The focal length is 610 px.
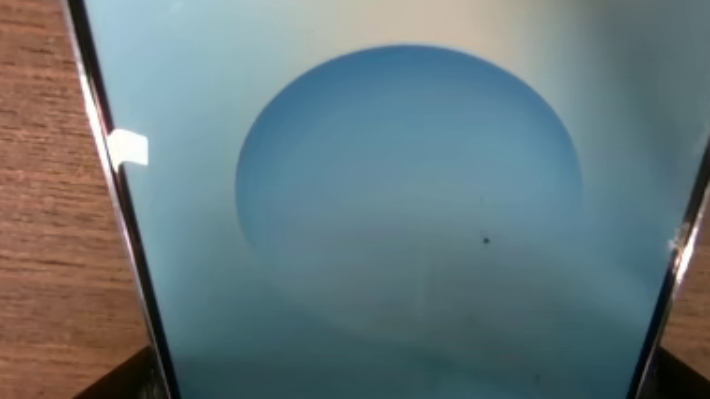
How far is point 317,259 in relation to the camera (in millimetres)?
76

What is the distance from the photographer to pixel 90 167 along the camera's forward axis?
0.267 ft

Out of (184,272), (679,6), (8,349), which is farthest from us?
(8,349)

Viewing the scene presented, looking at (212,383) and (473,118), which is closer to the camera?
(473,118)

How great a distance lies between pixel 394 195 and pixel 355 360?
1.04 inches

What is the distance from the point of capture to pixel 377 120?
67 mm

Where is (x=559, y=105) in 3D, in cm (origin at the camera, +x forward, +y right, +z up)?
(6.4, 2.2, 1.0)

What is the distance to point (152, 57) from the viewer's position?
6.6cm

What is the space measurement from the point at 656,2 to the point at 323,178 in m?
0.041

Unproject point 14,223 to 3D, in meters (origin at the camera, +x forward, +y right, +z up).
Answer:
(0.087, -0.046, -0.003)

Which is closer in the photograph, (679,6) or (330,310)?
(679,6)

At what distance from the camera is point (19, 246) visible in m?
0.089

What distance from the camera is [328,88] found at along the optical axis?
0.066m

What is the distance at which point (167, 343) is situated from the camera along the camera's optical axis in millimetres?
86

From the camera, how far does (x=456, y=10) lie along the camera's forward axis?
60 mm

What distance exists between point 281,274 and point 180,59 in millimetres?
29

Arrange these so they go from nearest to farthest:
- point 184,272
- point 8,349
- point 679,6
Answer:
point 679,6
point 184,272
point 8,349

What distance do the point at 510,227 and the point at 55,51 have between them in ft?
0.189

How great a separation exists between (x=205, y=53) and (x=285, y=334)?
3.8 cm

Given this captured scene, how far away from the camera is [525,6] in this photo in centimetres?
6.0

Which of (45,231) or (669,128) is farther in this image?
(45,231)

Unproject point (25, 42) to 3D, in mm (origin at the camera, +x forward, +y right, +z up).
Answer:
(72, -38, 18)

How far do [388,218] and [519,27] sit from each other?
2.7 cm
